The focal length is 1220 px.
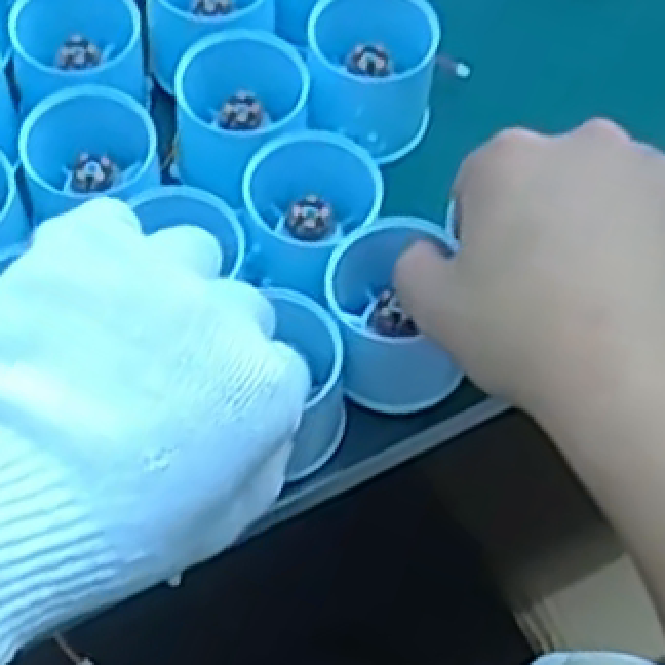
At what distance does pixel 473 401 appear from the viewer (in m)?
0.470

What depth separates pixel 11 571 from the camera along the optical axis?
0.985 ft

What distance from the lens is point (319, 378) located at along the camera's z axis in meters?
0.424

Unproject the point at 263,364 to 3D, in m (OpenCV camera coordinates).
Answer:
(-0.019, 0.009, 0.333)

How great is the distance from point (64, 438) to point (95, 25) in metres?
0.257

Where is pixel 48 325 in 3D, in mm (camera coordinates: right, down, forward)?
(-77, -2, 328)

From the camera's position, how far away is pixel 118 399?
1.054 feet

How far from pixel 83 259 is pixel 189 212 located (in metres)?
0.116

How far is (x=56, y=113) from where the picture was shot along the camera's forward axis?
1.575ft

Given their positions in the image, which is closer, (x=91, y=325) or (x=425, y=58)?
(x=91, y=325)

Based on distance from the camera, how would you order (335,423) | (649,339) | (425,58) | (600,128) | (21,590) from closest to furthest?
(21,590)
(649,339)
(600,128)
(335,423)
(425,58)

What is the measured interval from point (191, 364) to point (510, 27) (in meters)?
0.411

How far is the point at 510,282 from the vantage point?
0.369m

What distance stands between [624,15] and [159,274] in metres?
0.403

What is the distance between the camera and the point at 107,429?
319 mm

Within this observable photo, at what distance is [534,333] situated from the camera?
0.357 m

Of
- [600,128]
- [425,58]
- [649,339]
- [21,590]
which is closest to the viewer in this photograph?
[21,590]

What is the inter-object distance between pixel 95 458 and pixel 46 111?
0.675 feet

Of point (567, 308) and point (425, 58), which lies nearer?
point (567, 308)

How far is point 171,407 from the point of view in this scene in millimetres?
322

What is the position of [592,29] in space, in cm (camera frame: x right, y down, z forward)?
(13.4, -15.6, 66.9)

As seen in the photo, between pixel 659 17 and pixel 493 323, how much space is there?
0.347 m

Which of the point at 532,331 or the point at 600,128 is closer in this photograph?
the point at 532,331
